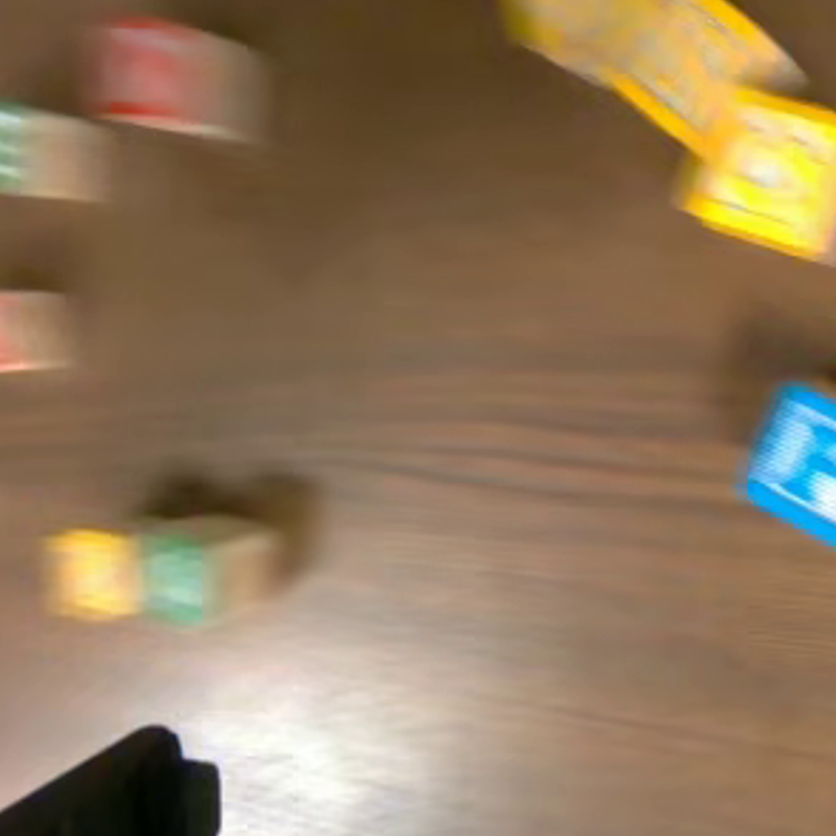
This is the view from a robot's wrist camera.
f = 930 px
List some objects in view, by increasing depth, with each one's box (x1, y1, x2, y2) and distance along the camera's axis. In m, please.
- red cube: [97, 17, 196, 128], 0.300 m
- green cube: [139, 518, 276, 626], 0.320 m
- yellow cube: [48, 529, 139, 623], 0.345 m

